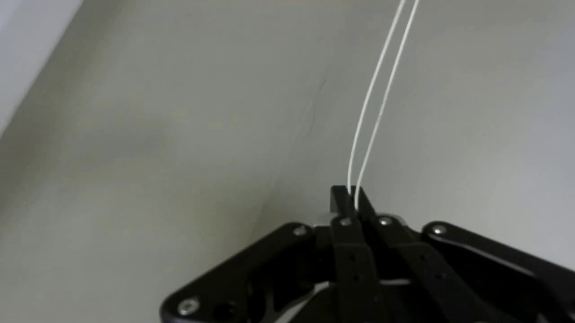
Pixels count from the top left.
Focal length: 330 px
[request] How far is the point at (x=347, y=307) from where the picture was taken in mm?
[reply] 75
[request] How far is the point at (x=410, y=220) from where the picture was taken in mm?
[reply] 411
[request] How far is the point at (x=510, y=84) from where the picture was taken in mm?
[reply] 420
[request] How far is the point at (x=364, y=185) from where the picture was taken in mm?
[reply] 432
